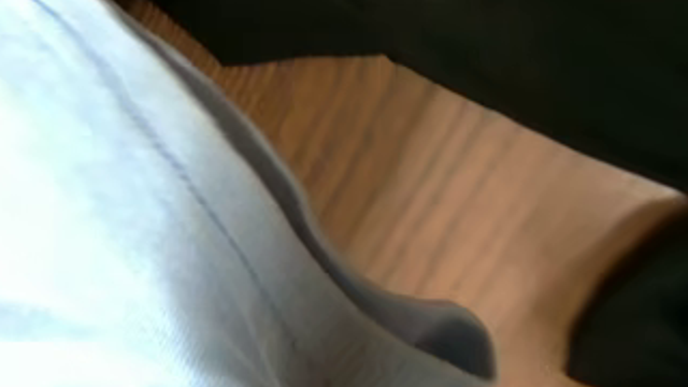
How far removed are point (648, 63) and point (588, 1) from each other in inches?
1.04

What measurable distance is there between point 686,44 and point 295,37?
114mm

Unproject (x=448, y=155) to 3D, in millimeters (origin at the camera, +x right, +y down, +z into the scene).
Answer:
(34, -12, 227)

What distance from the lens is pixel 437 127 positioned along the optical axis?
22.4 centimetres

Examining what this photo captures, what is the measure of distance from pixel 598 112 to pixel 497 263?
61mm

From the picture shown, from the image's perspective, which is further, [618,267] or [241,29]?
[618,267]

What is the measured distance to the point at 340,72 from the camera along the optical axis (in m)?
0.220

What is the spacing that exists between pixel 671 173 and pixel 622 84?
0.110 feet

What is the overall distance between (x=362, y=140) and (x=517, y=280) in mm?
73

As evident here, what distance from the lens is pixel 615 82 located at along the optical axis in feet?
0.686

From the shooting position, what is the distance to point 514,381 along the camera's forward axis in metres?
0.259

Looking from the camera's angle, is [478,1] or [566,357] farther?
[566,357]

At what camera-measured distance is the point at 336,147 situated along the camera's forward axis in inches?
9.05

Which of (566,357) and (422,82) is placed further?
(566,357)

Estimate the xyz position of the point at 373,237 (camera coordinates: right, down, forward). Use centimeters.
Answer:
(1.0, 1.5, 24.2)

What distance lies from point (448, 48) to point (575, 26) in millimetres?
37

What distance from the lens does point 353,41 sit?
0.690 ft

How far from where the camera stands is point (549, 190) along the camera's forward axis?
0.228 meters

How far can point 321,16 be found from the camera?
20.7 centimetres

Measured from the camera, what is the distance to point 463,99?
219 mm

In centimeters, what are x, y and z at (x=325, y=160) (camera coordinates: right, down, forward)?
(-0.6, -1.1, 23.2)
